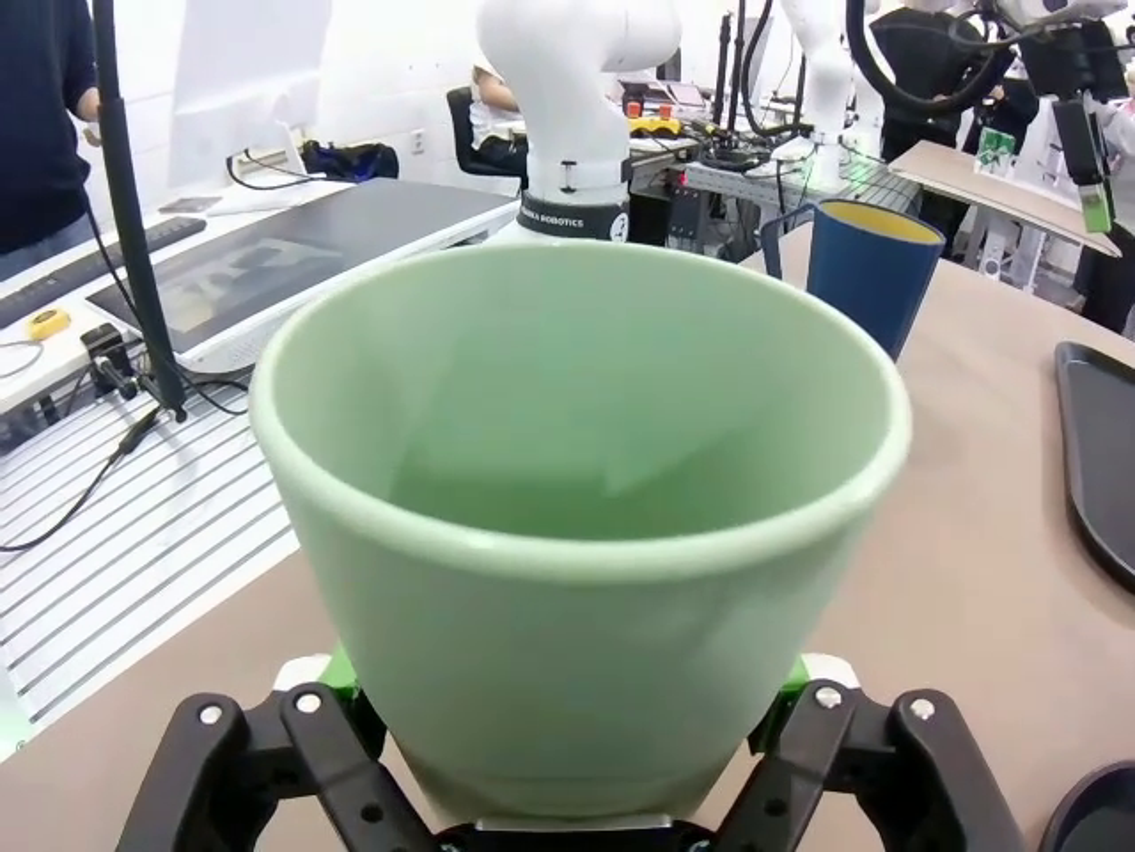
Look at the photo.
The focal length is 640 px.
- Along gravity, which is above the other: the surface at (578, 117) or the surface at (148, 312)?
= surface at (578, 117)
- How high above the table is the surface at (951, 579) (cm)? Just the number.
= 0.0
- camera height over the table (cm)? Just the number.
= 20.0
